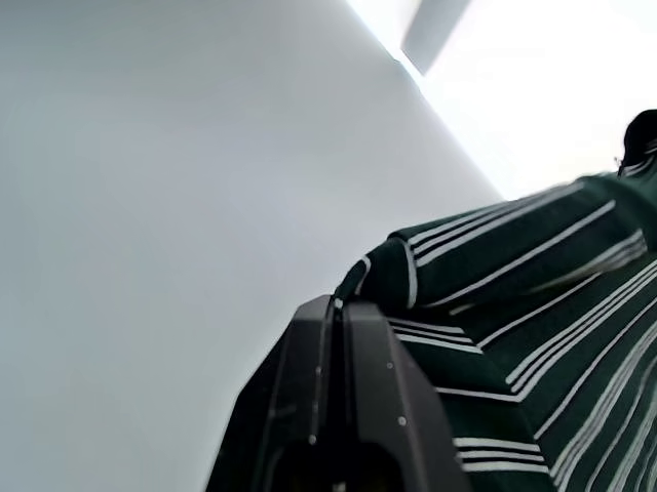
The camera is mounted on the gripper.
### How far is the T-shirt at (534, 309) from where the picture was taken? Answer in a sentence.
That's 12.2 cm.

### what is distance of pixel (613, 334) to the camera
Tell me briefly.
Somewhere near 14.6 cm.

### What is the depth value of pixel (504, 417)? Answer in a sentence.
It's about 10.2 cm away.

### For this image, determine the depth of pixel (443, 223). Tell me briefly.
Somewhere near 11.1 cm.

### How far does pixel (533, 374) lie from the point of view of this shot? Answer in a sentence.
The depth is 11.8 cm.

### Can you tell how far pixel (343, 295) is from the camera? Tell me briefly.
Depth: 9.2 cm.

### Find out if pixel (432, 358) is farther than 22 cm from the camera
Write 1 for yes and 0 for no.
0

